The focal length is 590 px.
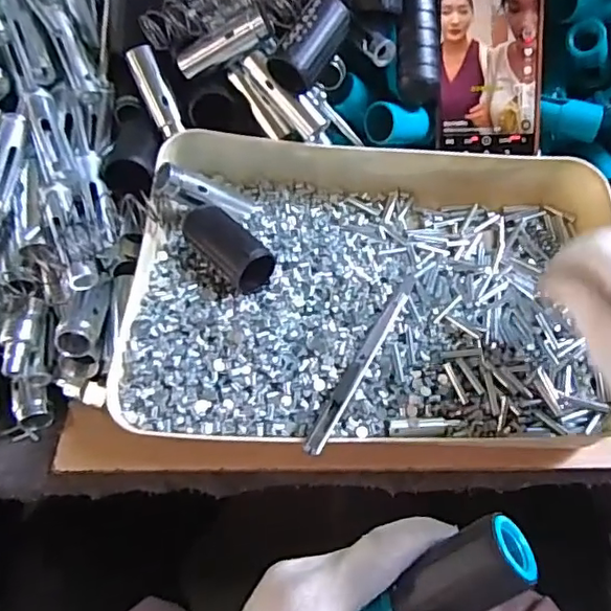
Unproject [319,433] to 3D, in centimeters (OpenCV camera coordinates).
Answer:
(1.0, 7.4, 34.3)

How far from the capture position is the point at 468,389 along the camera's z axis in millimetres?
364

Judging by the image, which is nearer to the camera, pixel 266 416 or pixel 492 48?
pixel 266 416

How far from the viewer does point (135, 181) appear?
41.8 cm

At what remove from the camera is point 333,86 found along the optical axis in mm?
426

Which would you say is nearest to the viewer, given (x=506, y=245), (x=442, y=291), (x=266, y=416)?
(x=266, y=416)

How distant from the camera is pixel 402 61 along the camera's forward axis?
0.42 m

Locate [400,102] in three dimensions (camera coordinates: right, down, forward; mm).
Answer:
(71, -148, 424)

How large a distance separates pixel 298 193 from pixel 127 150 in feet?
0.41

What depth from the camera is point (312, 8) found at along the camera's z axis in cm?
39.0

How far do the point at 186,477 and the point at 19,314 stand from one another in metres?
0.15

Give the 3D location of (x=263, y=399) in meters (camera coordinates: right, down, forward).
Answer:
(-0.023, 0.057, 0.368)

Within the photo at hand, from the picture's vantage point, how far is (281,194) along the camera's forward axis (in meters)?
0.47

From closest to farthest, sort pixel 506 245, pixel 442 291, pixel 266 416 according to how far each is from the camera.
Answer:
pixel 266 416 < pixel 442 291 < pixel 506 245

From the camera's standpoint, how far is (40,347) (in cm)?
41.7

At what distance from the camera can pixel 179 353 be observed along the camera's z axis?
38.6 centimetres

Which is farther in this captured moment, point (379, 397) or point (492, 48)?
point (492, 48)

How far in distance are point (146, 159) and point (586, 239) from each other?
0.29 m

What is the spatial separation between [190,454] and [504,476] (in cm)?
21.0

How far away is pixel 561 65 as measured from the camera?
467 millimetres

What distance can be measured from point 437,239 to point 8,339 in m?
0.30

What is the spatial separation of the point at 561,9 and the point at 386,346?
0.30m

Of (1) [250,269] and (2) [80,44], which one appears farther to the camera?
(2) [80,44]
